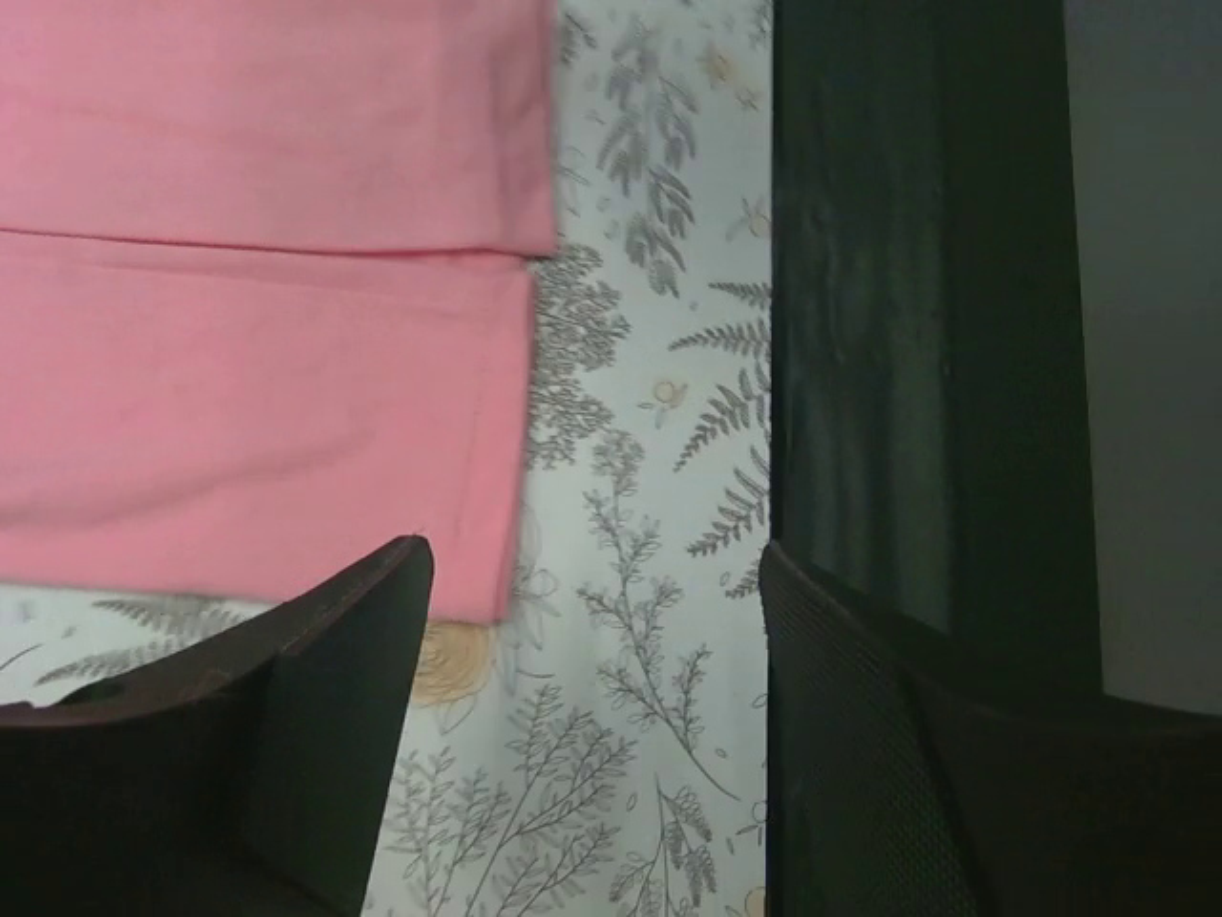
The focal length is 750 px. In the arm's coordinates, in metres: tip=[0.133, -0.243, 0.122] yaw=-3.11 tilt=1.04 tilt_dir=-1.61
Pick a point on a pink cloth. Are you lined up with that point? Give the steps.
Pink cloth: at (231, 411)
Going straight down, the gripper lands at: (555, 567)
Offset right in the picture: about -0.107 m
Offset up in the picture: about 0.049 m
Picture right, in the arm's axes = (cos(yaw), sin(yaw)) = (cos(-3.11), sin(-3.11)) = (-1.000, -0.032)
Picture up, in the arm's axes = (-sin(yaw), cos(yaw)) = (0.032, -1.000)
Move = offset right * picture right + offset up * picture up = -0.107 * (-1.000, -0.032) + 0.049 * (0.032, -1.000) = (0.109, -0.046) m
Target = tip + move = (0.133, -0.243) + (0.109, -0.046) = (0.242, -0.289) m
Distance to move = sqrt(0.109^2 + (-0.046)^2) = 0.118 m
Lined up (within 0.02 m)? 0.118 >= 0.02, so no
